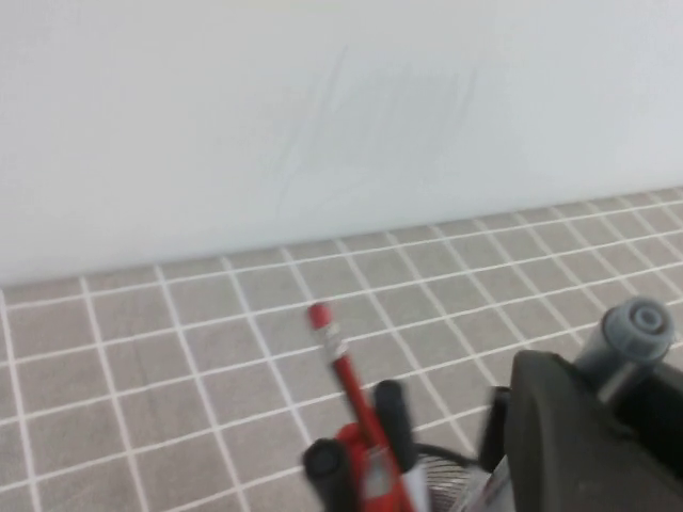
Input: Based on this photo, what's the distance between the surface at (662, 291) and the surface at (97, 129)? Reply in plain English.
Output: Around 477 mm.
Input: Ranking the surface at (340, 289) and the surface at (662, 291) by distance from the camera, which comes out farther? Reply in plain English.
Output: The surface at (662, 291), I'd say.
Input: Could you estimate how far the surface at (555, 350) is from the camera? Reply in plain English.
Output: 486 mm from the camera.
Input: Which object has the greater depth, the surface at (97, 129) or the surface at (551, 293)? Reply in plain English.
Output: The surface at (551, 293) lies farther out.
